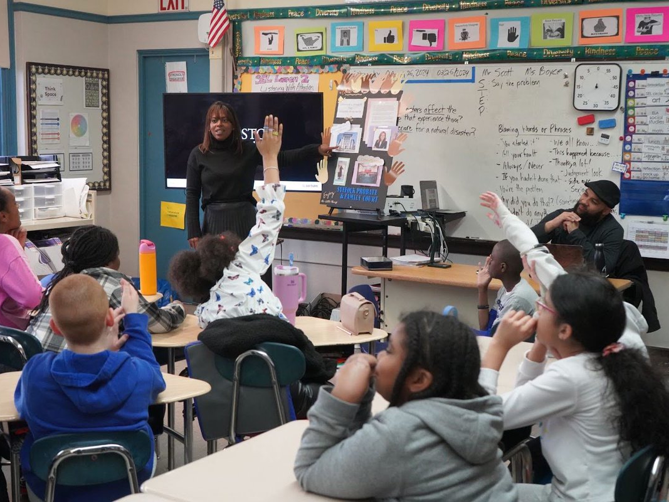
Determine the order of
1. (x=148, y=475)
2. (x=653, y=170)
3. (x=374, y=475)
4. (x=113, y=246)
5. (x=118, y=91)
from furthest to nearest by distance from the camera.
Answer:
(x=118, y=91)
(x=653, y=170)
(x=113, y=246)
(x=148, y=475)
(x=374, y=475)

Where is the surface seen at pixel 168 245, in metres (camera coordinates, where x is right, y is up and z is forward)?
(-1.45, 0.05, 7.22)

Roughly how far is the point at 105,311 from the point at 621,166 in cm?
384

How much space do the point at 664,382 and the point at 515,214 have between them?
365cm

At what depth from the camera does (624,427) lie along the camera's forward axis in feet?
5.85

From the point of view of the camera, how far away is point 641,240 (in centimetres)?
510

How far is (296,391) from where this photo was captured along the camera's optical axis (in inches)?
118

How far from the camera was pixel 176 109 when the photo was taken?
5.82 metres

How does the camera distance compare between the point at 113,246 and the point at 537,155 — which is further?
the point at 537,155

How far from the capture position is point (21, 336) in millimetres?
2709

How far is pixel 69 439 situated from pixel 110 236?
1019 millimetres

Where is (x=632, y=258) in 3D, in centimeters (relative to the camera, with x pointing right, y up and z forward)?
(173, -4, 475)

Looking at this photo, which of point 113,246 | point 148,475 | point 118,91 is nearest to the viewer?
point 148,475

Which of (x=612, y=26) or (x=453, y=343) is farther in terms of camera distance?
(x=612, y=26)

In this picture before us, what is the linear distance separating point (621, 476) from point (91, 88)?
20.7ft

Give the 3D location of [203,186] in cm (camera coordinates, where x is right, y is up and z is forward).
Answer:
(-78, 39, 492)

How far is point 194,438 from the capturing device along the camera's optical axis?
402cm

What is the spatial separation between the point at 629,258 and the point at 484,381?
10.8ft

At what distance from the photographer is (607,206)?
4737mm

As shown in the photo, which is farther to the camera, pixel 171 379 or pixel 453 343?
pixel 171 379

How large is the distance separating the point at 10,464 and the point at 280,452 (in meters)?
1.30

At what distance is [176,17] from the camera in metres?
6.82

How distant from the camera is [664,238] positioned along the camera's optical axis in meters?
5.04
